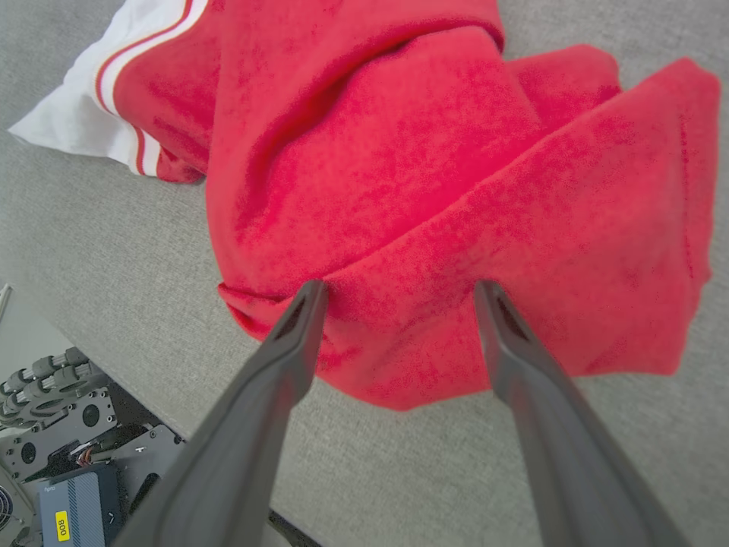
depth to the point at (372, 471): 0.16 m
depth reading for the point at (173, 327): 0.20 m
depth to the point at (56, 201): 0.24 m
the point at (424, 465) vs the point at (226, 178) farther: The point at (424, 465)
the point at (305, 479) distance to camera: 0.17 m
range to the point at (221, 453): 0.06 m
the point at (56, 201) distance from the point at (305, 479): 0.22 m
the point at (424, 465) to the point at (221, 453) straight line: 0.11 m
